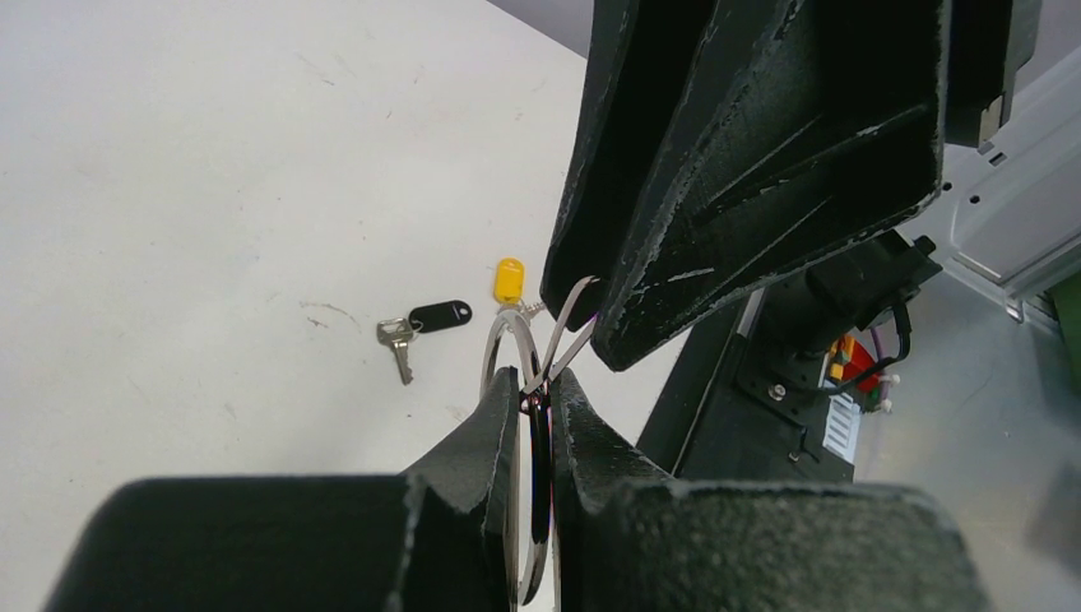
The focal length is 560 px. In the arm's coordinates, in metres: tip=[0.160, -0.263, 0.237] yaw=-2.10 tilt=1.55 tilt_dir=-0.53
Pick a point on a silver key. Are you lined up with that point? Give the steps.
Silver key: at (391, 330)
Going straight down, the gripper lands at: (541, 380)
Error right in the image ≈ -0.050 m
Error up in the image ≈ 0.155 m
Image right, in the arm's axes = (cos(yaw), sin(yaw)) = (cos(-2.10), sin(-2.10)) = (-0.505, -0.863)
Image up, in the arm's axes = (-sin(yaw), cos(yaw)) = (0.863, -0.505)
Move = error right × image right + error up × image up = -0.050 × (-0.505, -0.863) + 0.155 × (0.863, -0.505) = (0.159, -0.035) m
Target = tip + move = (0.160, -0.263) + (0.159, -0.035) = (0.319, -0.298) m
Length of the move = √(0.159² + (-0.035)²) = 0.163 m
Lined up (within 0.02 m)? 0.163 ≥ 0.02, so no
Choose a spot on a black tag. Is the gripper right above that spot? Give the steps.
Black tag: at (444, 315)
Going straight down, the gripper lands at: (541, 380)
Error right in the image ≈ -0.016 m
Error up in the image ≈ 0.175 m
Image right, in the arm's axes = (cos(yaw), sin(yaw)) = (cos(-2.10), sin(-2.10)) = (-0.505, -0.863)
Image up, in the arm's axes = (-sin(yaw), cos(yaw)) = (0.863, -0.505)
Move = error right × image right + error up × image up = -0.016 × (-0.505, -0.863) + 0.175 × (0.863, -0.505) = (0.159, -0.075) m
Target = tip + move = (0.160, -0.263) + (0.159, -0.075) = (0.319, -0.338) m
Length of the move = √(0.159² + (-0.075)²) = 0.176 m
Lined up (within 0.02 m)? 0.176 ≥ 0.02, so no
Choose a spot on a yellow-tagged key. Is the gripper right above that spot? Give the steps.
Yellow-tagged key: at (507, 270)
Going straight down, the gripper lands at: (541, 380)
Error right in the image ≈ 0.029 m, after correcting for the viewing angle (in raw pixels, the point is left of the landing spot)
Error up in the image ≈ 0.230 m
Image right, in the arm's axes = (cos(yaw), sin(yaw)) = (cos(-2.10), sin(-2.10)) = (-0.505, -0.863)
Image up, in the arm's axes = (-sin(yaw), cos(yaw)) = (0.863, -0.505)
Move = error right × image right + error up × image up = 0.029 × (-0.505, -0.863) + 0.230 × (0.863, -0.505) = (0.184, -0.141) m
Target = tip + move = (0.160, -0.263) + (0.184, -0.141) = (0.344, -0.404) m
Length of the move = √(0.184² + (-0.141)²) = 0.232 m
Lined up (within 0.02 m)? 0.232 ≥ 0.02, so no
